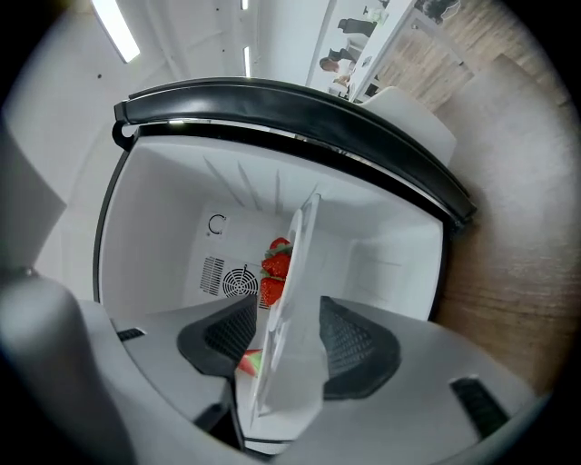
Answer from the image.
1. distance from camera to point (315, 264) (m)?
About 0.320 metres
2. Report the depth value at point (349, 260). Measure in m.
About 0.325 metres
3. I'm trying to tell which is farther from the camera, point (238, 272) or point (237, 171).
Point (238, 272)
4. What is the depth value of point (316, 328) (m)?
About 0.303 metres
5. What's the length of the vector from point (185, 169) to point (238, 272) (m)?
About 0.235 metres
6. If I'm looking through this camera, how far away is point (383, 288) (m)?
About 0.204 metres
